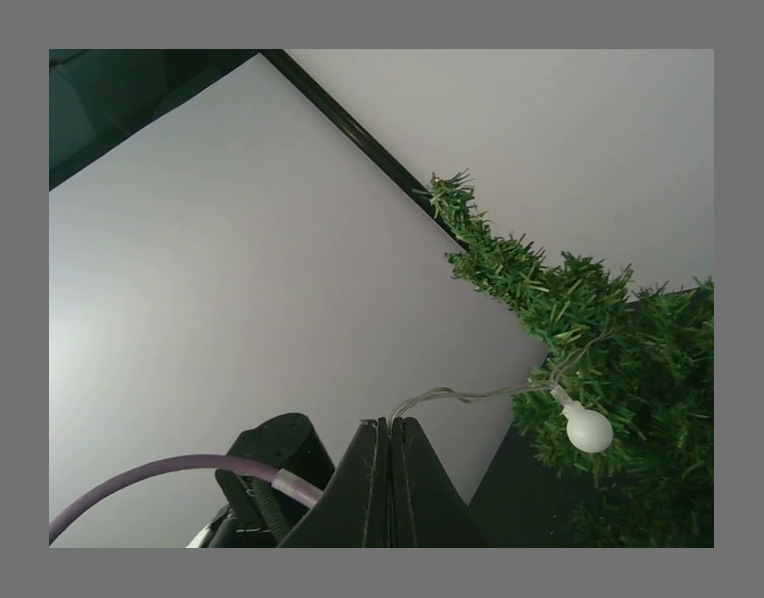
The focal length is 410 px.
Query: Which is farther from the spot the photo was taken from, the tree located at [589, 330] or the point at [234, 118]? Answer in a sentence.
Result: The point at [234, 118] is further away.
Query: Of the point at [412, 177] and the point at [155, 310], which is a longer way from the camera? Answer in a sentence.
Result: The point at [412, 177] is more distant.
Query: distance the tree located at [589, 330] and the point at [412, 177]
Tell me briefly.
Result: About 73.1 cm apart.
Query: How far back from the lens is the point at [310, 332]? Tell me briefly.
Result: 79.7 cm from the camera.
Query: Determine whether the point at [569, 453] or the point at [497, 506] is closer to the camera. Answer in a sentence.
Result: It's the point at [569, 453].
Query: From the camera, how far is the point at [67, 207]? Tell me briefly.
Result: Roughly 68.6 cm.
